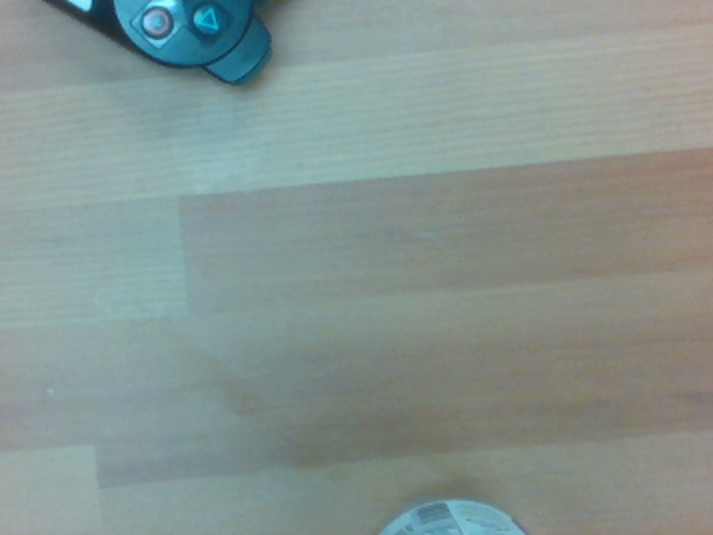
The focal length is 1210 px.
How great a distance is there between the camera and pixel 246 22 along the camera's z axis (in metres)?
0.400

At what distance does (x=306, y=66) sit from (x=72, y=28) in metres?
0.084

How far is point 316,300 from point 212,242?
0.042 meters

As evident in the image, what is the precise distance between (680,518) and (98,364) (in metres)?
0.208

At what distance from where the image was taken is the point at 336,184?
1.398ft

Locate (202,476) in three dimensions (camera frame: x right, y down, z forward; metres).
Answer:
(-0.054, 0.073, 0.422)

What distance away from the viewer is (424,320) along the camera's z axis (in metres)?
0.426

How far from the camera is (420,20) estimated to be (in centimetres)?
42.9

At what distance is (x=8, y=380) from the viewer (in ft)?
1.380

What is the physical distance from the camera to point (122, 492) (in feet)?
1.382

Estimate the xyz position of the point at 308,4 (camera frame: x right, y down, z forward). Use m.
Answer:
(-0.017, -0.093, 0.428)

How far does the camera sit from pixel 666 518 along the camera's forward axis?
1.402 feet

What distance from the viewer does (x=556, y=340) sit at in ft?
1.403

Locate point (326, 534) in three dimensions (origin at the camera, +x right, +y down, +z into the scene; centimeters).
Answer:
(-1.1, 9.3, 42.3)

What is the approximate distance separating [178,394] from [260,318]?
0.128 feet

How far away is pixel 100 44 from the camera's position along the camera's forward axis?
424mm

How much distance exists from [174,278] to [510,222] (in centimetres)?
12.0

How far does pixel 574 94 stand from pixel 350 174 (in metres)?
0.083
